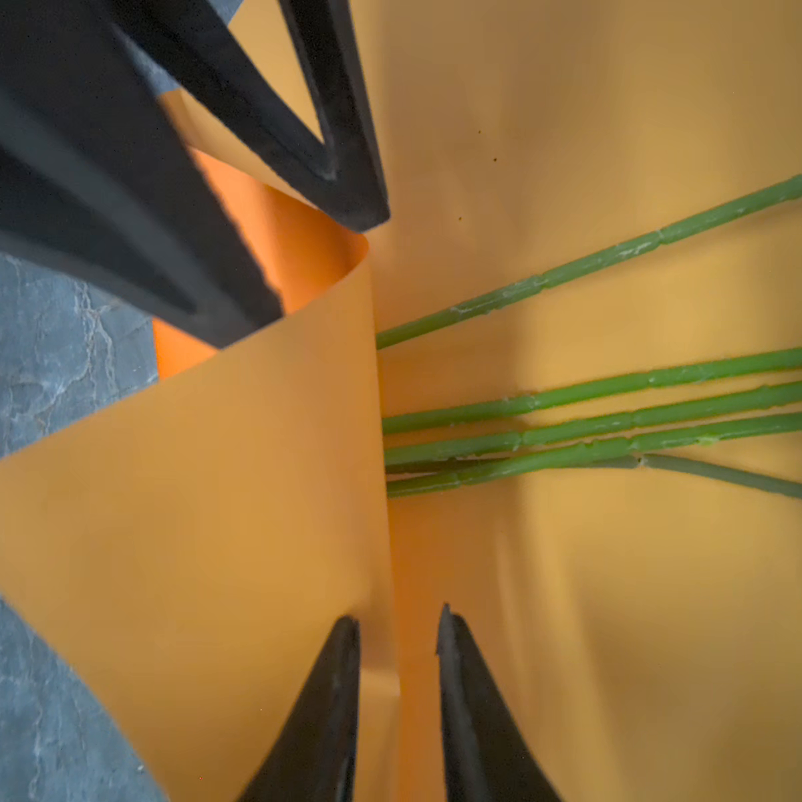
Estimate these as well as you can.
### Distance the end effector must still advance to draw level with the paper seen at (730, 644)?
0.9 inches

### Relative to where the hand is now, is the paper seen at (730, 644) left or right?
right

